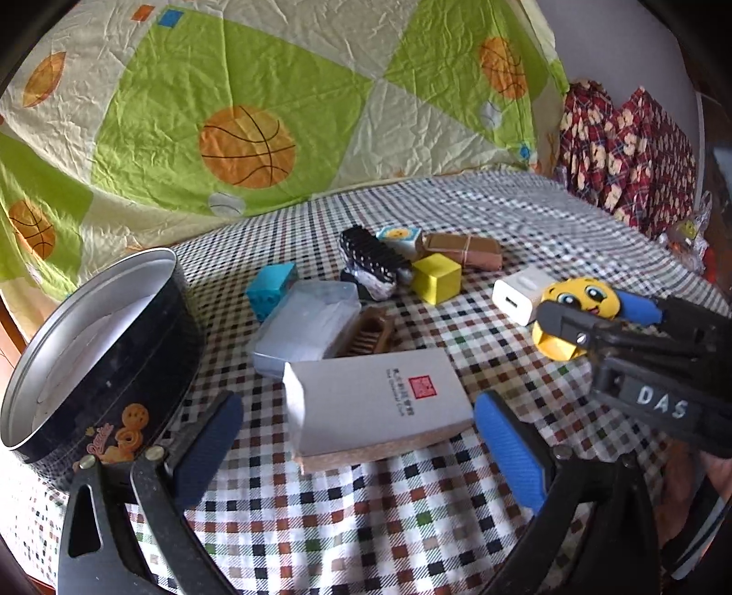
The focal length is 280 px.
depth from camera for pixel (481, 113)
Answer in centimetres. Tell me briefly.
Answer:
It's about 42.7 cm away.
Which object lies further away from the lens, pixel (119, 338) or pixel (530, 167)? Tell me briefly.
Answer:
Pixel (530, 167) is further away.
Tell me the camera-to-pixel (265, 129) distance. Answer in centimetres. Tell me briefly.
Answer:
36.2 cm from the camera.
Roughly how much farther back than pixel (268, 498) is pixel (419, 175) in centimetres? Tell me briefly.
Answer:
Around 38.3 cm deeper.
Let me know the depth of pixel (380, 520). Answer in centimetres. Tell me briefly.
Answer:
9.7 cm from the camera.
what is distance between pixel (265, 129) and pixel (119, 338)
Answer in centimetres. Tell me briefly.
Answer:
~39.5 cm
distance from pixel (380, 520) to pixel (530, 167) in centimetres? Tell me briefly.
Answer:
It comes to 71.1 cm.
